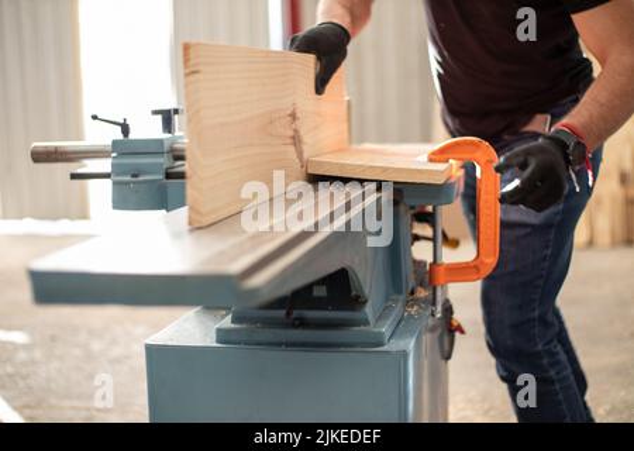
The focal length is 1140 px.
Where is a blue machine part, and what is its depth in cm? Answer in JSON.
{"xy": [297, 375], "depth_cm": 179.7}
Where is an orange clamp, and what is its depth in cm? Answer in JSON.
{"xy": [483, 212], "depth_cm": 200.9}
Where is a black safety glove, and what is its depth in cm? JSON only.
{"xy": [537, 174], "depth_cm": 181.8}
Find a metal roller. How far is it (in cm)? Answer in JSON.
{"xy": [83, 151], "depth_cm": 214.3}
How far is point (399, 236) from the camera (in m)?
2.04
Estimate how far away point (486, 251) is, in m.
2.03
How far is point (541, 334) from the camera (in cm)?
239.2
